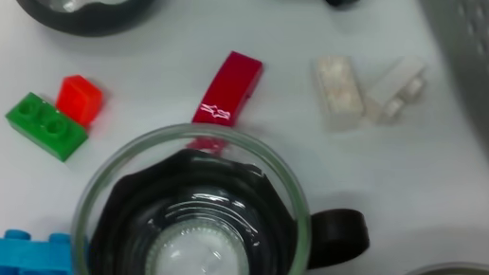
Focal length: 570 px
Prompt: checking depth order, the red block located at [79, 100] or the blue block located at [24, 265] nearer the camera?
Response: The nearer one is the blue block.

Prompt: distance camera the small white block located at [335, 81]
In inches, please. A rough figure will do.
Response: Roughly 10 inches.

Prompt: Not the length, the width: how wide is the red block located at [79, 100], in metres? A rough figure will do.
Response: Just about 0.02 metres.

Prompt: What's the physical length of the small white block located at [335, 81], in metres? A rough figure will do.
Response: That's around 0.04 metres.

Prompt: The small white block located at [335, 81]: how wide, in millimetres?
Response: Close to 16 millimetres.

